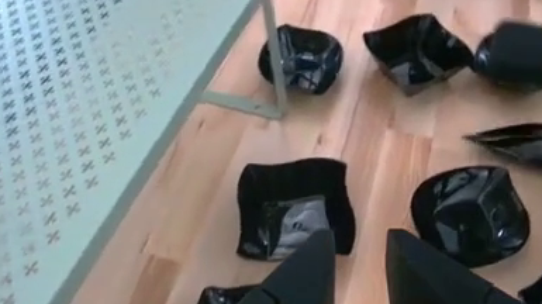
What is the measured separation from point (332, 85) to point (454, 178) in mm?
168

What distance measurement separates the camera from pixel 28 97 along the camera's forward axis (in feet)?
0.93

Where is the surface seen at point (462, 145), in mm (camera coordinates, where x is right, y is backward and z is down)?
(179, -409, -6)

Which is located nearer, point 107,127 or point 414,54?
point 107,127

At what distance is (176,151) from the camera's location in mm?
444

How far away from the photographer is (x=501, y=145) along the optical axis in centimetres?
39.5

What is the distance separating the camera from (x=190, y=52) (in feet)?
0.95

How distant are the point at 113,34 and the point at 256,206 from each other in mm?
159

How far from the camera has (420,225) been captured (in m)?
0.34

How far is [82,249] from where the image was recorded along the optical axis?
215 millimetres

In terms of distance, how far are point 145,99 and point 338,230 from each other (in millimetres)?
168

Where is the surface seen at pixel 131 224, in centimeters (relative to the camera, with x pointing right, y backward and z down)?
(-11.7, -40.0, 6.2)

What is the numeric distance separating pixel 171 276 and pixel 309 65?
0.24 metres

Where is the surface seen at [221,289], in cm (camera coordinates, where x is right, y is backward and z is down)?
(-3.5, -33.2, 10.0)

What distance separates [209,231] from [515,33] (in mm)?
292

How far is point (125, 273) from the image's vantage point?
37.2 cm

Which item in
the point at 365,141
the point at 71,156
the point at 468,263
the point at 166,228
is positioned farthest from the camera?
the point at 365,141

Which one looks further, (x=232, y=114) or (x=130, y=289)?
(x=232, y=114)

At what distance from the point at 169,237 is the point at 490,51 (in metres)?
0.30

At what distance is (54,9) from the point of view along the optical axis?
0.34 m

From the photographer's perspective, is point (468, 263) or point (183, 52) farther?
point (468, 263)

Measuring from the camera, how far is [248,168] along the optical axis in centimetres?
37.8

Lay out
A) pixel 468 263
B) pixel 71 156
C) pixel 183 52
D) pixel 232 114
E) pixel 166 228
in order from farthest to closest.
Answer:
pixel 232 114 → pixel 166 228 → pixel 468 263 → pixel 183 52 → pixel 71 156
